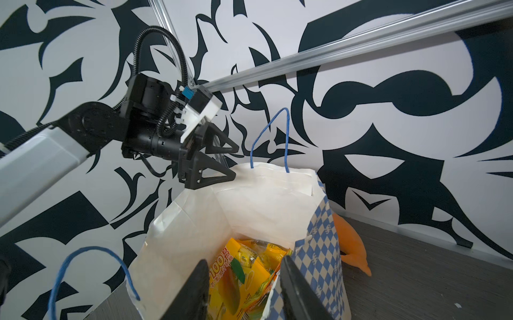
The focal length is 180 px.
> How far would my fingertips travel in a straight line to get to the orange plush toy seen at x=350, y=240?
39.2 cm
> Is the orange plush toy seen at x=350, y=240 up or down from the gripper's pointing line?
down
